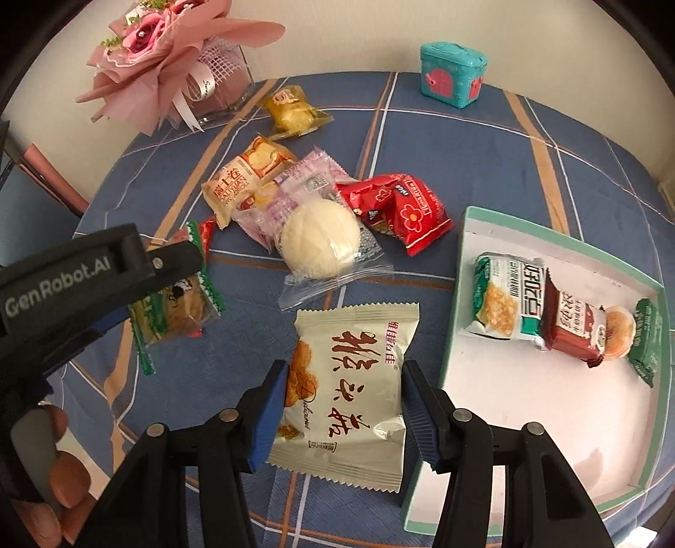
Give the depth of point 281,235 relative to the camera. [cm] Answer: approximately 17.8 centimeters
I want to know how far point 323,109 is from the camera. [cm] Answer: approximately 28.1 centimeters
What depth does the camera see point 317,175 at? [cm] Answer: approximately 16.6 centimeters
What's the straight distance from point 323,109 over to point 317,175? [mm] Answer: approximately 202 millimeters
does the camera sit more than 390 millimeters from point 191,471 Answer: no
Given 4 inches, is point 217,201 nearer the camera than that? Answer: no
